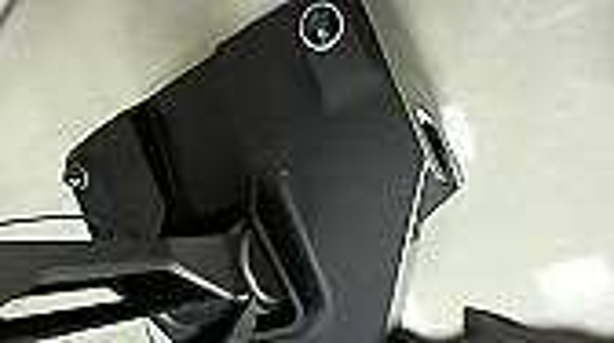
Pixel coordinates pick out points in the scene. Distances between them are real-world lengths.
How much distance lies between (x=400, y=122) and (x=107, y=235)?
22.32 inches

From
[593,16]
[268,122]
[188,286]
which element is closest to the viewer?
[188,286]

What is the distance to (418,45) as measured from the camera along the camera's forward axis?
0.61 metres

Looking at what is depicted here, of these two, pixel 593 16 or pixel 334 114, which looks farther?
pixel 593 16

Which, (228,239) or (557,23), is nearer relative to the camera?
(228,239)

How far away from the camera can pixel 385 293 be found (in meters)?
0.41

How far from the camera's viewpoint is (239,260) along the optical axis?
0.41 metres

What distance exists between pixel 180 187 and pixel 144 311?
294 mm

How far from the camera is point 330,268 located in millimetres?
429

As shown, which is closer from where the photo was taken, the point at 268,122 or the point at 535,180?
the point at 268,122

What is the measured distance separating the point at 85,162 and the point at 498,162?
771 mm

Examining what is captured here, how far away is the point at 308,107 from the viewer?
1.364ft

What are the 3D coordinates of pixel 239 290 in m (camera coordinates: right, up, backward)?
(-0.080, -0.143, -0.396)

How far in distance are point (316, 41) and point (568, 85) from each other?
46.4 centimetres

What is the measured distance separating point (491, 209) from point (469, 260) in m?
0.12

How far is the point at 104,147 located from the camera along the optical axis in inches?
23.21

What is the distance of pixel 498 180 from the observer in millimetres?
629

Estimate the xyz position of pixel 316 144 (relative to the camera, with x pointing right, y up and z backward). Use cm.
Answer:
(1.2, 3.5, -41.8)

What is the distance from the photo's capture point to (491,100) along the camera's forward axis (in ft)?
1.96

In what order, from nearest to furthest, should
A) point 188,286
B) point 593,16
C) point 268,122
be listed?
point 188,286 → point 268,122 → point 593,16

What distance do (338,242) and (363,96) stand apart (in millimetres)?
184

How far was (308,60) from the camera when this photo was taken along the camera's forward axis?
0.41m

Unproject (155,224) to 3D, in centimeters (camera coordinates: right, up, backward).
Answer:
(-25.9, -9.1, -56.7)
